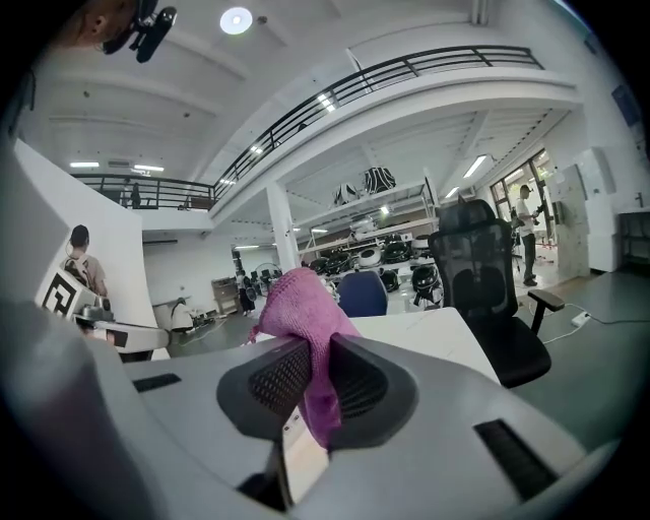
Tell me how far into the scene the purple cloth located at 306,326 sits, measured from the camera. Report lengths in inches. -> 3.7 inches
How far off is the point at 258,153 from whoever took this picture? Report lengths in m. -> 2.892 metres
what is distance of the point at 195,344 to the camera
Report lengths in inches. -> 83.0 inches
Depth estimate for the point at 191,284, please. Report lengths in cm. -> 365.1 centimetres
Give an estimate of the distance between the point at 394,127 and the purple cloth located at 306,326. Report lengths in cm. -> 226.6 centimetres
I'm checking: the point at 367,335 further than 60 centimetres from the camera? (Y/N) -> N
